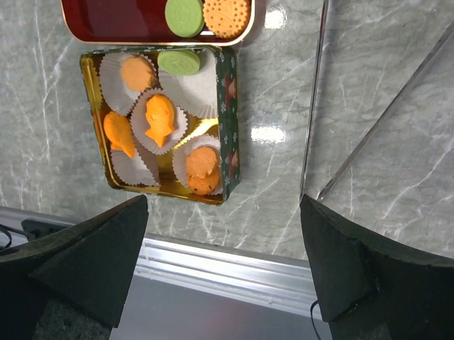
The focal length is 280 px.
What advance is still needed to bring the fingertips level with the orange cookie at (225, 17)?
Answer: Roughly 20.9 centimeters.
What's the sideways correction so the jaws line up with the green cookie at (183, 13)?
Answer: I'd say 4.8 centimeters left.
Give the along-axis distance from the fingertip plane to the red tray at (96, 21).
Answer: Something like 27.4 centimeters.
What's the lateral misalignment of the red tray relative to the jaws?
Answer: Roughly 16.4 centimeters left for the red tray.
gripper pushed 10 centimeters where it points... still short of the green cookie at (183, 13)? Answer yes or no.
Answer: yes
